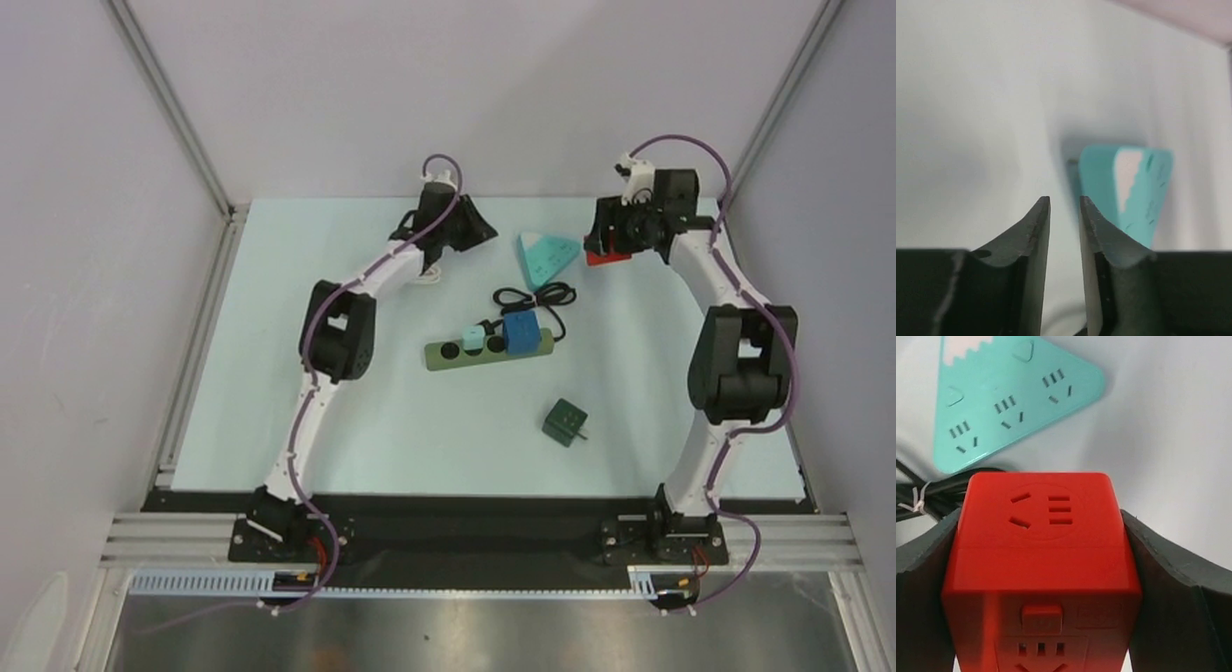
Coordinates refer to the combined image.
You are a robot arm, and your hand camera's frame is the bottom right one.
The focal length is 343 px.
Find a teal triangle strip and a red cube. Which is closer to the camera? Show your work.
Teal triangle strip: pixel (1007, 390), depth ≈ 28.3 cm
Red cube: pixel (1047, 516), depth ≈ 11.7 cm
Depths: 11.7 < 28.3
Answer: red cube
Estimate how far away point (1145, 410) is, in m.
0.277
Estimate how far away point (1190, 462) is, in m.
0.269
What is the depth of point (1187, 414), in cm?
27.1
